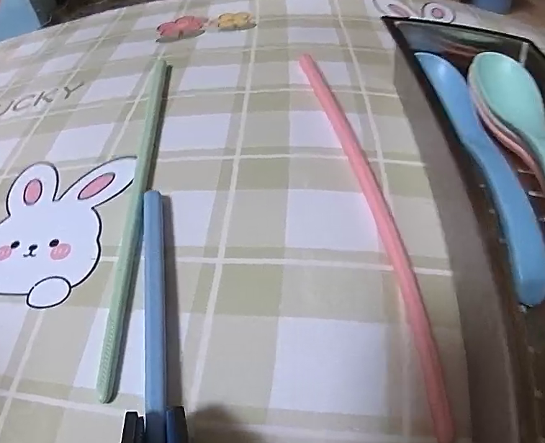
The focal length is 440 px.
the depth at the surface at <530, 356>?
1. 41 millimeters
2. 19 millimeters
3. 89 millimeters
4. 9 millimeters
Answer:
3.
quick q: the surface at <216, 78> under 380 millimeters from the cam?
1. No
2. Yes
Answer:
2.
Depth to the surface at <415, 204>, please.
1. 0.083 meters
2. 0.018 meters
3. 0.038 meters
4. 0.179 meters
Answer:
4.
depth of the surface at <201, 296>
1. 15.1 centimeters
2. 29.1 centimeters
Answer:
1.
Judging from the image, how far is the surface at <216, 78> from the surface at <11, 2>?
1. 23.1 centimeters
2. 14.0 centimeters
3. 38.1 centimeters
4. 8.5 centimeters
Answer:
3.
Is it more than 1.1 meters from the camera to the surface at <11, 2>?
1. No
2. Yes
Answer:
1.
